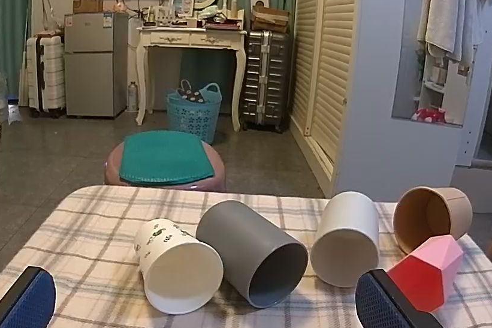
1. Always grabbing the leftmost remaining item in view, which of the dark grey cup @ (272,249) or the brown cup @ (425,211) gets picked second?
the brown cup
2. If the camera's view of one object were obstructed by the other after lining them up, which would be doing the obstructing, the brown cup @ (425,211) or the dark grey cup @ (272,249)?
the dark grey cup
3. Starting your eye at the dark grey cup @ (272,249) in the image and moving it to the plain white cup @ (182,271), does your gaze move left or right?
left
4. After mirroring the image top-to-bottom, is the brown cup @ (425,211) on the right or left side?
right
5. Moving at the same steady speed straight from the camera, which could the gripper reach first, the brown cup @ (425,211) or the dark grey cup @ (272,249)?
the dark grey cup
